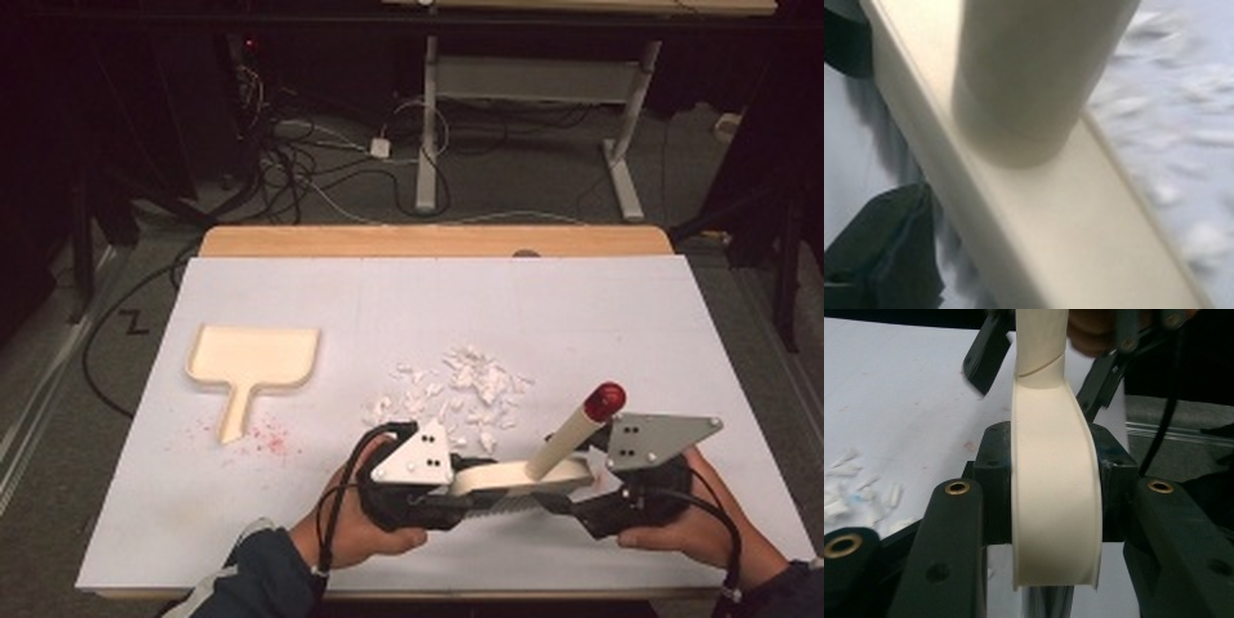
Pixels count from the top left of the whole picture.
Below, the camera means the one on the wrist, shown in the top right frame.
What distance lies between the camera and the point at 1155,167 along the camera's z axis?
0.254 m

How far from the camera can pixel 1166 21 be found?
33.2 cm

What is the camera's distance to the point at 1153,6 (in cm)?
34.3

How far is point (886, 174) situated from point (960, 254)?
0.177 ft

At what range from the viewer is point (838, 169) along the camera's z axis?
0.798 ft

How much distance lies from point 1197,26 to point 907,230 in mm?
288

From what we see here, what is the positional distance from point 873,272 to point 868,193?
0.171 meters

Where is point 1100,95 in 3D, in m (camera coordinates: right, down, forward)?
(0.036, -0.029, 0.280)

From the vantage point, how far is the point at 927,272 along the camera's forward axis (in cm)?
9.1

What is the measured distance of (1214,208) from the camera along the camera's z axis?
241 millimetres

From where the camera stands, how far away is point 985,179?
112mm

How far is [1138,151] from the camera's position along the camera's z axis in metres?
0.258

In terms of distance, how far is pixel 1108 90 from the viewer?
0.284 meters

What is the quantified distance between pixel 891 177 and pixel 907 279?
0.545 ft

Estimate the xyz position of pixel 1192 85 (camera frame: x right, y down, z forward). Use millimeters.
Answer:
(87, -36, 295)

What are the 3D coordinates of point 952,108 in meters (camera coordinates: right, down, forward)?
(-0.016, -0.009, 0.118)
